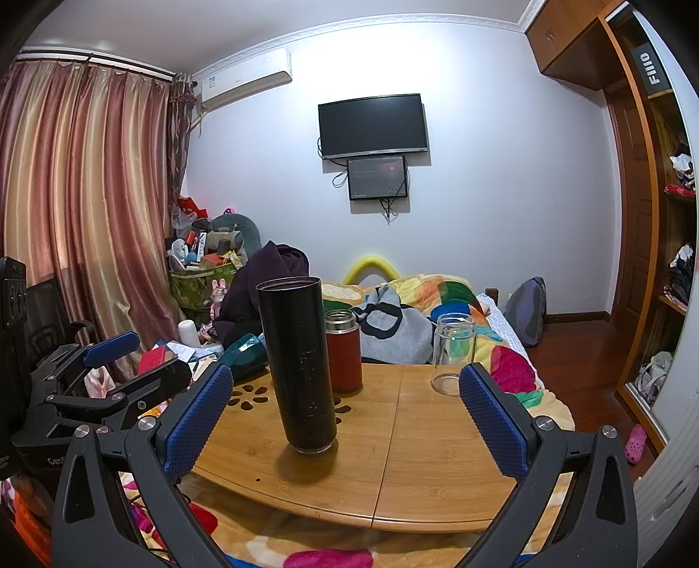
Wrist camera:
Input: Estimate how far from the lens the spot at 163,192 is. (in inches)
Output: Roughly 69.8 in.
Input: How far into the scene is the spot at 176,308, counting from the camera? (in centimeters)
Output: Around 184.2 cm.
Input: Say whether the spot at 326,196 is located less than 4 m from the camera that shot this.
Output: yes
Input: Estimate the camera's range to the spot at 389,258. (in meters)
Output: Looks like 1.929 m.
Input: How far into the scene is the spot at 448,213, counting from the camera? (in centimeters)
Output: 172.7 cm from the camera.
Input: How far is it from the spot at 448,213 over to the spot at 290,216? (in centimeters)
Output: About 116.2 cm.
